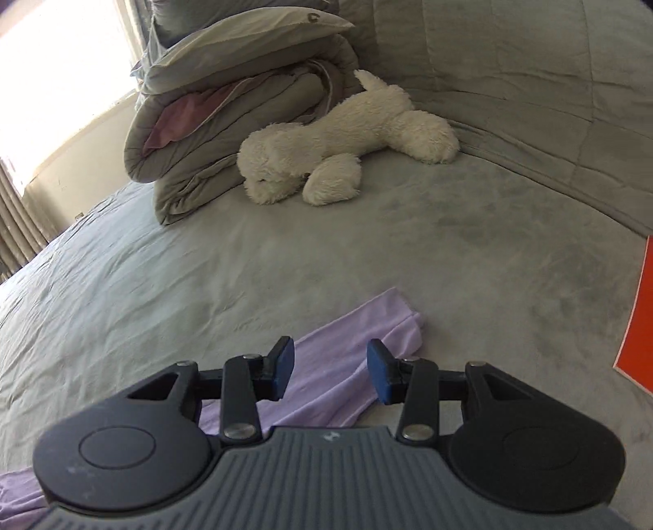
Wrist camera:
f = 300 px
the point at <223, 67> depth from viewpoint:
0.411 m
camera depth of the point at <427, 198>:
0.328 m
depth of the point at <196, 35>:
0.354 m
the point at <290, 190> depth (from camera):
0.429 m
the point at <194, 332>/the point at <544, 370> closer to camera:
the point at <544, 370>
